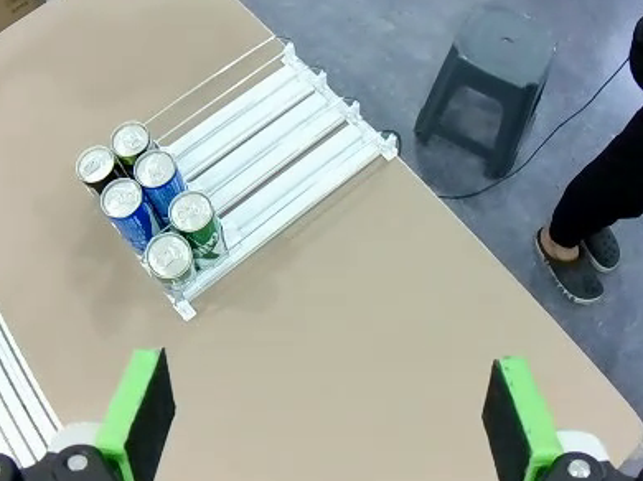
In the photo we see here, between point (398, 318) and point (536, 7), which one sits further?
point (536, 7)

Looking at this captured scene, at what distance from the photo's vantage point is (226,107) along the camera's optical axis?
2.860 ft

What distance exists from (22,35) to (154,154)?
513 millimetres

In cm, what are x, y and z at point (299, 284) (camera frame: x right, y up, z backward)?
(-2.9, -5.7, -77.5)

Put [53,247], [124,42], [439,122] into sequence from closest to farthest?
[53,247] → [124,42] → [439,122]

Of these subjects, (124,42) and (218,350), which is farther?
(124,42)

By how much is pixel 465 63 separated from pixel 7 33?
43.81 inches

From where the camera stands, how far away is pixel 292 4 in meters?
2.09

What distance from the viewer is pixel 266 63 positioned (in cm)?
90.6

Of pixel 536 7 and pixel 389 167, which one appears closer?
pixel 389 167

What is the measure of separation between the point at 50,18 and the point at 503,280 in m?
0.90

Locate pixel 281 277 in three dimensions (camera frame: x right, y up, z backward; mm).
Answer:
(-53, -49, -777)

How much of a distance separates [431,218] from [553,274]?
3.359 feet

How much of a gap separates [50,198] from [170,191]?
25.7cm

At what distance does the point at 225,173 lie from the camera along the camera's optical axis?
83.0 centimetres

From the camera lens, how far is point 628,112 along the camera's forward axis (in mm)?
1920

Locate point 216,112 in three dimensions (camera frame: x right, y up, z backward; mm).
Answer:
(-159, 193, -874)

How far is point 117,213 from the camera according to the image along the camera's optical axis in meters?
0.66

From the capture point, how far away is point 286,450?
2.287ft

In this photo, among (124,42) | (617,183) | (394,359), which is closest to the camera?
(394,359)

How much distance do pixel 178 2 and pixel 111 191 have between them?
1.533 ft

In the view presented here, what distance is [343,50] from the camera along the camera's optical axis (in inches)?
79.13

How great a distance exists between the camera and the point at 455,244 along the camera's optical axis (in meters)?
0.79
